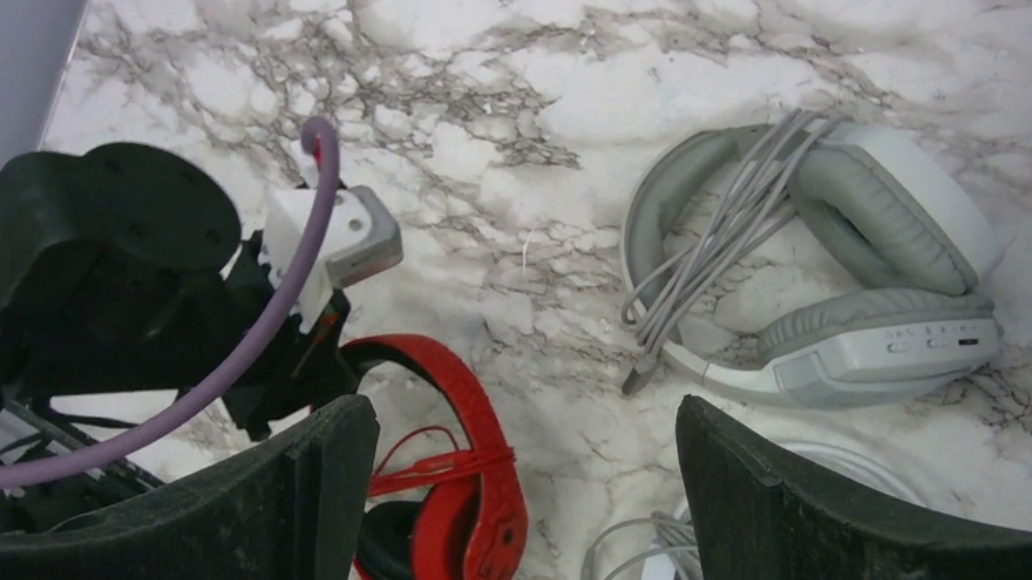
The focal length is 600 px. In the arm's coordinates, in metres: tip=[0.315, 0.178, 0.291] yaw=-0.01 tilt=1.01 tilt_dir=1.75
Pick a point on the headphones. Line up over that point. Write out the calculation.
Headphones: at (441, 543)
Where the gripper would land: (651, 402)
Gap right in the image: about -0.109 m
Gap up in the image: about -0.079 m
Image right, in the arm's axes = (cos(yaw), sin(yaw)) = (cos(-0.01), sin(-0.01)) = (1.000, -0.010)
Image up, in the arm's axes = (-sin(yaw), cos(yaw)) = (0.010, 1.000)
Move = gap right * image right + gap up * image up = -0.109 * (1.000, -0.010) + (-0.079) * (0.010, 1.000) = (-0.110, -0.078) m
New position = tip + move = (0.315, 0.178) + (-0.110, -0.078) = (0.205, 0.100) m
Distance to move = sqrt((-0.110)^2 + (-0.078)^2) = 0.135 m
Lined up already (within 0.02 m)? 0.135 >= 0.02, so no
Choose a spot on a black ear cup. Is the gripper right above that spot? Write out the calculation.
Black ear cup: at (389, 521)
Where the gripper would land: (651, 402)
Gap right in the image: about -0.160 m
Gap up in the image: about -0.076 m
Image right, in the arm's axes = (cos(yaw), sin(yaw)) = (cos(-0.01), sin(-0.01)) = (1.000, -0.010)
Image up, in the arm's axes = (-sin(yaw), cos(yaw)) = (0.010, 1.000)
Move = gap right * image right + gap up * image up = -0.160 * (1.000, -0.010) + (-0.076) * (0.010, 1.000) = (-0.161, -0.074) m
New position = tip + move = (0.315, 0.178) + (-0.161, -0.074) = (0.154, 0.104) m
Distance to move = sqrt((-0.161)^2 + (-0.074)^2) = 0.177 m
Lined up (within 0.02 m)? 0.177 >= 0.02, so no
